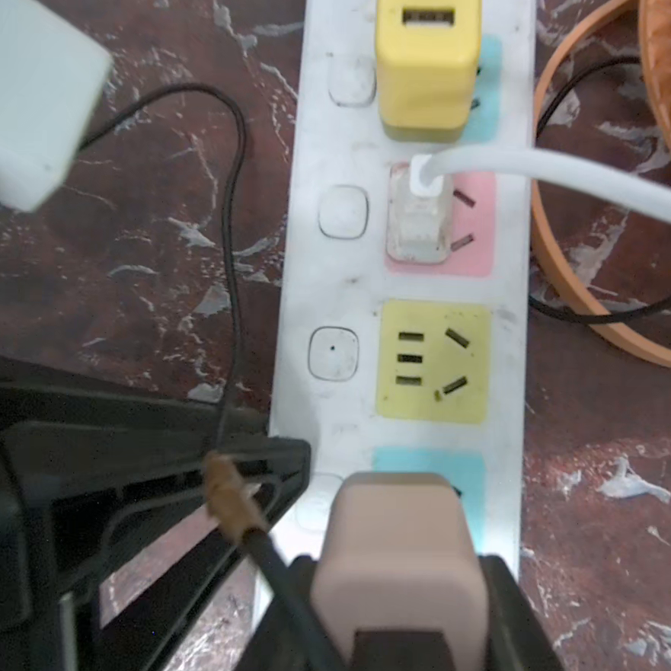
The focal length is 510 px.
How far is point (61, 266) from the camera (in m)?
0.192
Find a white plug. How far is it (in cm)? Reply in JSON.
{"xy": [420, 202], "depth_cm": 16.3}
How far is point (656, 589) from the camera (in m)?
0.183
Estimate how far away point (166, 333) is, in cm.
19.0
